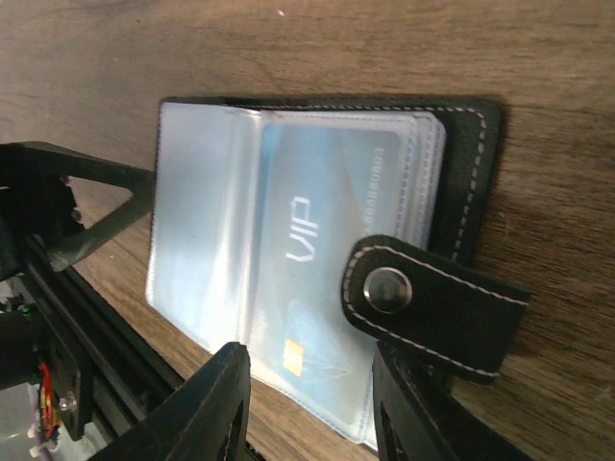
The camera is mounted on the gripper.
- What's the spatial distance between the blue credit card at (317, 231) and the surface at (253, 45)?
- Approx. 0.079 m
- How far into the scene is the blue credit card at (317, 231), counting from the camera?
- Approx. 0.114 m
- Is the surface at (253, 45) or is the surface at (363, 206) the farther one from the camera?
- The surface at (253, 45)
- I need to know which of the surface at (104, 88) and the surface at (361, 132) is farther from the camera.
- The surface at (104, 88)
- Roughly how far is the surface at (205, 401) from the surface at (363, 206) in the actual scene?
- Approx. 0.062 m
